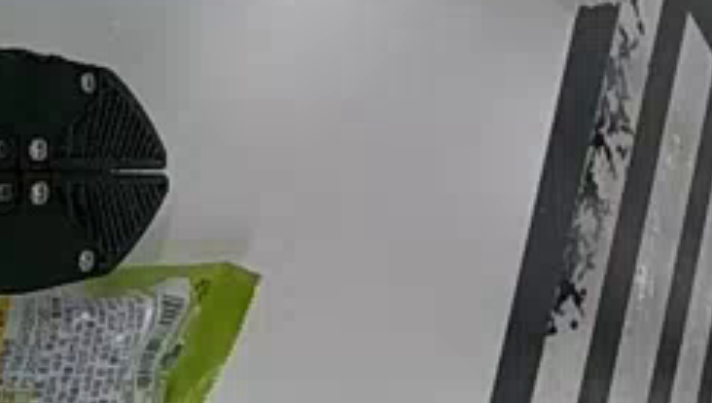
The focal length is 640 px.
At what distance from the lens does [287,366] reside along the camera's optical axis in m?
0.350

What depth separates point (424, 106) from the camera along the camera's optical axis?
0.406m

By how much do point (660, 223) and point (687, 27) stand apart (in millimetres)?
942

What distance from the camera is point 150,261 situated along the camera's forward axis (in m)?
0.283

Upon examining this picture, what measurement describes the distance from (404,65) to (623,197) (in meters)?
2.482

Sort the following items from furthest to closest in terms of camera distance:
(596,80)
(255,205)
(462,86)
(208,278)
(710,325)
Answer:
(710,325), (596,80), (462,86), (255,205), (208,278)

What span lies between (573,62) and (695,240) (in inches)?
72.30

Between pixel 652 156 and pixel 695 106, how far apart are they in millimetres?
622

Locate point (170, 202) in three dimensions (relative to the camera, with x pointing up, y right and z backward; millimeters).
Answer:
(0, -83, -286)

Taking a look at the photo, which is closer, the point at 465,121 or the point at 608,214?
the point at 465,121

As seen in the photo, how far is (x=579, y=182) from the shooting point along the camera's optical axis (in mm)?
2301

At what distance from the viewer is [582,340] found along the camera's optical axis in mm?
2500

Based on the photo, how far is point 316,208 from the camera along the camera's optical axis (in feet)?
1.149

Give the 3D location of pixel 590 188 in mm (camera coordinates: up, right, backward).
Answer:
(52, 889, -2389)

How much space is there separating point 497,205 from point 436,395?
0.146m

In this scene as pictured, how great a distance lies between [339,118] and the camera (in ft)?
1.160

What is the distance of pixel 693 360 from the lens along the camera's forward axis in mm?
3685

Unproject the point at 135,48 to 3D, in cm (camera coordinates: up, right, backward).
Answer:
(6.5, -9.3, -26.4)

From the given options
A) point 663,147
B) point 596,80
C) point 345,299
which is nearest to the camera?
point 345,299

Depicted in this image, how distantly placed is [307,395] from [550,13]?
0.352 metres

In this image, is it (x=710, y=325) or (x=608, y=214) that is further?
(x=710, y=325)

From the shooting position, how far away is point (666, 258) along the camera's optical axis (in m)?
3.126
